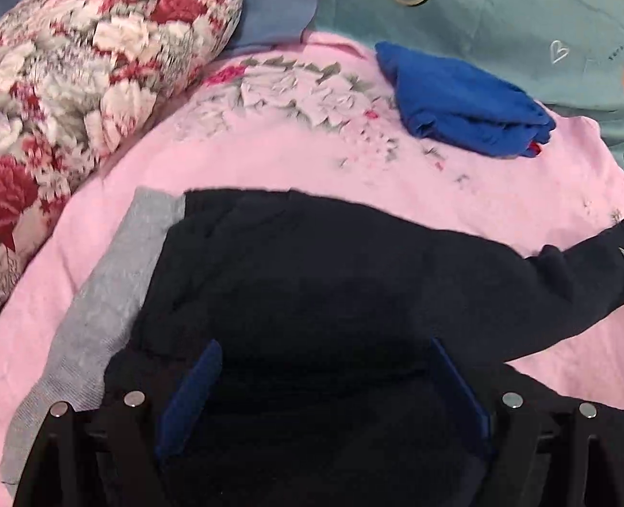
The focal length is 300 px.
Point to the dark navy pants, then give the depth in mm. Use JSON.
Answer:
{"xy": [323, 281], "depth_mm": 147}

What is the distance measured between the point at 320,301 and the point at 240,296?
1.52 inches

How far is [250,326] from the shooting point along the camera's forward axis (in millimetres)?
133

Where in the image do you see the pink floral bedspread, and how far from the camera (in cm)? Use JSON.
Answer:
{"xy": [275, 166], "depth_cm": 22.9}

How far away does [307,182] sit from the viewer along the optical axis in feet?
0.724

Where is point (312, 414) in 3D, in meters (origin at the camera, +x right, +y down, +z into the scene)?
(0.000, 0.071, 0.117)

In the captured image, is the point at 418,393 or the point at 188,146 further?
the point at 188,146

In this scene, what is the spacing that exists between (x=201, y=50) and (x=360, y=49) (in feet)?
0.735

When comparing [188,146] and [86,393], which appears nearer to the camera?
[86,393]

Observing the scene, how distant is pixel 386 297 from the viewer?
0.147m

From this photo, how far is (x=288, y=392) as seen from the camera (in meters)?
0.123

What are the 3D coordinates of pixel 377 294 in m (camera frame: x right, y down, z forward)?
(0.033, 0.021, 0.147)

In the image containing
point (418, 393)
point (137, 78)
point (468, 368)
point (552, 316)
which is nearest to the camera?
point (468, 368)

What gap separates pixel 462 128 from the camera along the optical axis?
0.264m

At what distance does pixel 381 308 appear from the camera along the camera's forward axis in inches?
5.64

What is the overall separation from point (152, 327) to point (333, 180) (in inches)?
6.51

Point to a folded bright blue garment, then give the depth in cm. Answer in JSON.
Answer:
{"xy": [467, 103], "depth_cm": 25.4}

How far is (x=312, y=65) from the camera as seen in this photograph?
1.104 ft

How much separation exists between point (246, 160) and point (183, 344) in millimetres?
159

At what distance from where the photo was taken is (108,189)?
0.647ft
